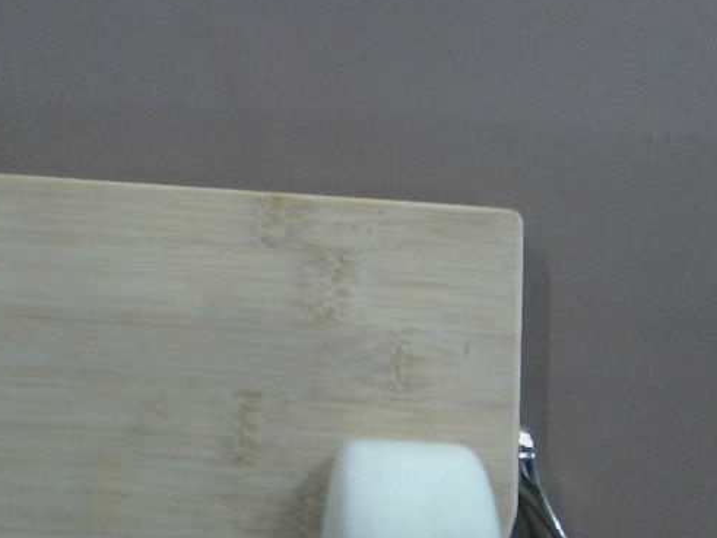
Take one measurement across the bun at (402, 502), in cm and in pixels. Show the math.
Actual size ~ 3.7 cm
Edge pixels: (326, 502), (494, 502)
Size in pixels = 494 - 326 = 168 px
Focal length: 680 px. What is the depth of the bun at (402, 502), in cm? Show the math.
Depth = focal length * actual size / size in pixels = 680 * 3.7 / 168 = 15.0 cm
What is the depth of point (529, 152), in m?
0.203
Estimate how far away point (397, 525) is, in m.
0.141
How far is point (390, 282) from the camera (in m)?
0.182
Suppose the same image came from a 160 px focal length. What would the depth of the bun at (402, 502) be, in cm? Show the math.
Depth = focal length * actual size / size in pixels = 160 * 3.7 / 168 = 3.5 cm
